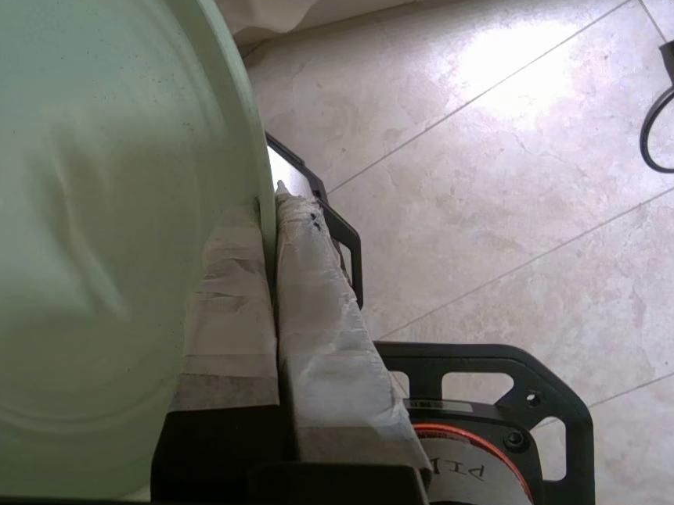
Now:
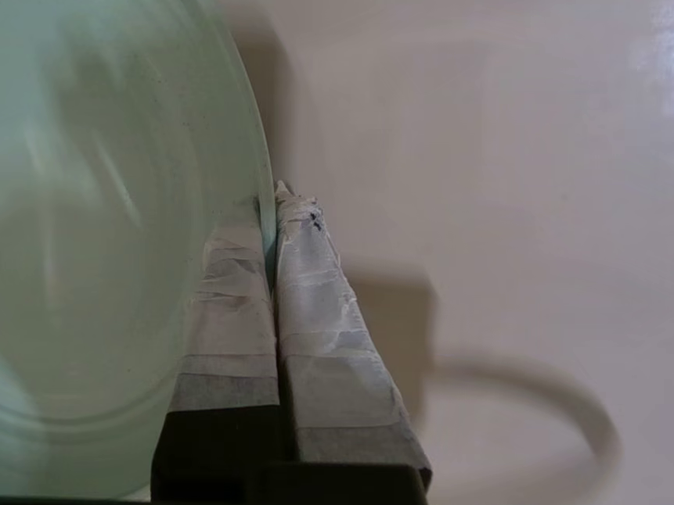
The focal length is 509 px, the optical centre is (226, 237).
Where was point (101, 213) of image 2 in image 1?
out of view
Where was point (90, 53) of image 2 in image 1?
out of view
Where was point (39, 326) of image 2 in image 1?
out of view
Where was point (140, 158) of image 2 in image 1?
out of view
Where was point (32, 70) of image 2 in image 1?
out of view
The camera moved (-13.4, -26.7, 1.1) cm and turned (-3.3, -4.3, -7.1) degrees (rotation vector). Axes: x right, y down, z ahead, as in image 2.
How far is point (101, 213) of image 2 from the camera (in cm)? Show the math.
Match in image 1: out of view, so can't triangulate
Depth by eye ≈ 19.1 cm
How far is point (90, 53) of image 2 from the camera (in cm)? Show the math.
Match in image 1: out of view, so can't triangulate
Depth by eye ≈ 16.7 cm
